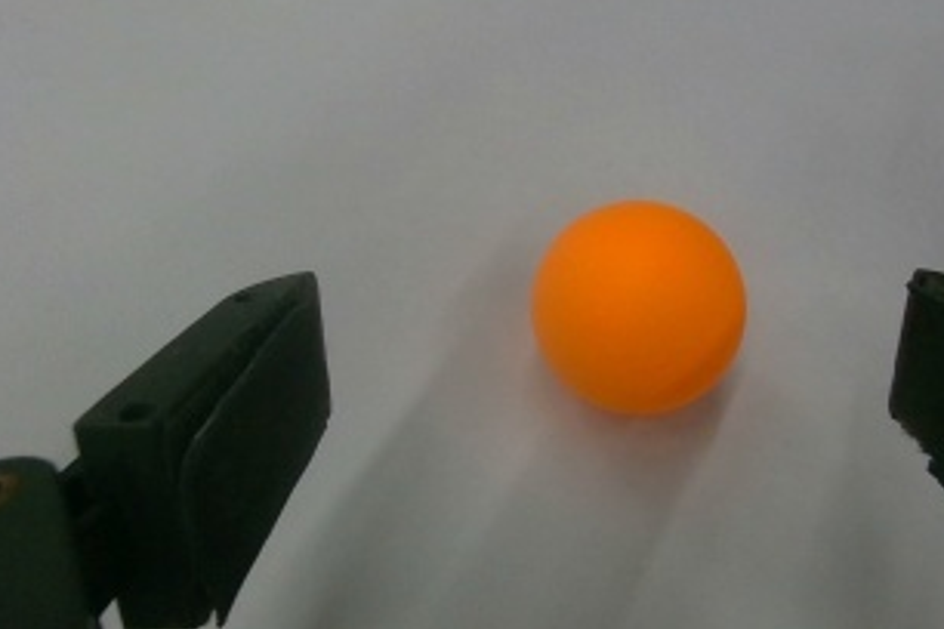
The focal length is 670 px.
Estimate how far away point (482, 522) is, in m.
0.120
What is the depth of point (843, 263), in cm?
16.9
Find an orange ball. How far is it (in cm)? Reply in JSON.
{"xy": [637, 297], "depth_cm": 11.2}
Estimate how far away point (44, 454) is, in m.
0.118
